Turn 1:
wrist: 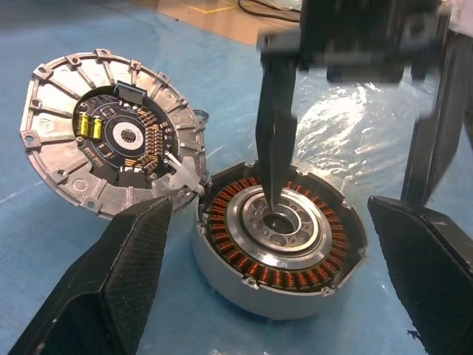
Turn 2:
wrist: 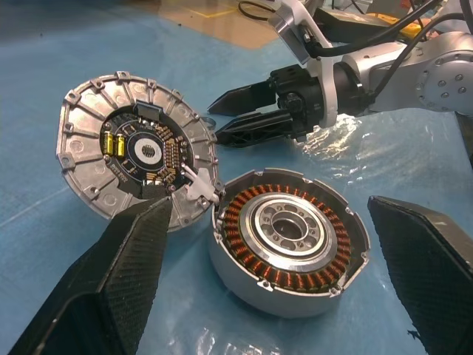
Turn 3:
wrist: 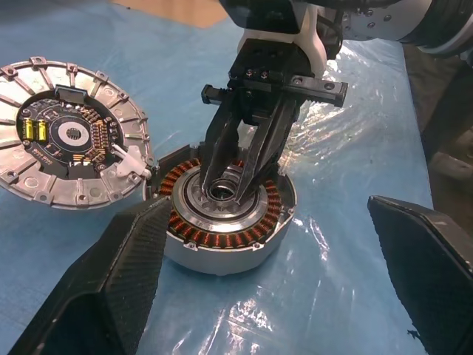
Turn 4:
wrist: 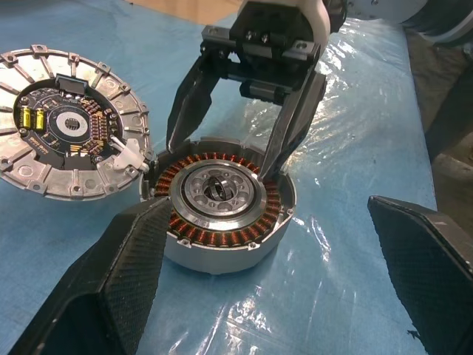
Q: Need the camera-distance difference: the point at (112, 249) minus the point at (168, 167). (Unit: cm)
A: -12.0
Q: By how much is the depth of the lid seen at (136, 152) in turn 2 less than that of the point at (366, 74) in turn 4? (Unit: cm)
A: 26.5
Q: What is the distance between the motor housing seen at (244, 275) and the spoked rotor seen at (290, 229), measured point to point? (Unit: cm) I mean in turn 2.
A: 4.4
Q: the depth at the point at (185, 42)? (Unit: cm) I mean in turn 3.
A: 41.9
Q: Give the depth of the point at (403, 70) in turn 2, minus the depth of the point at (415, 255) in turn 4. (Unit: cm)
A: 16.4
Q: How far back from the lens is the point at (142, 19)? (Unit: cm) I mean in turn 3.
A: 45.8
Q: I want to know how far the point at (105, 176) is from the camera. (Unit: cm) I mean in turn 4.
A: 15.7
